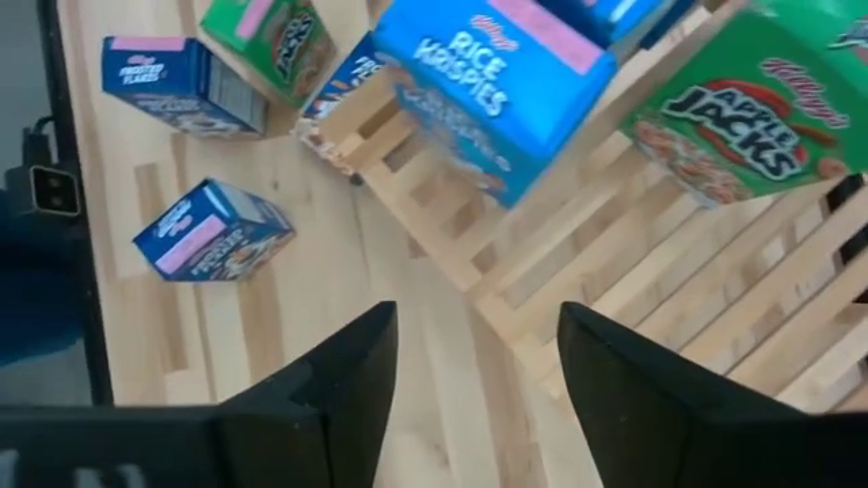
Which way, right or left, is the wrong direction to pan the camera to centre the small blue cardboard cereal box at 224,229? Right
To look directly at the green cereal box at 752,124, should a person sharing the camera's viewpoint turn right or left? Right
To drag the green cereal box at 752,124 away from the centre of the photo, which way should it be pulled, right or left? Right
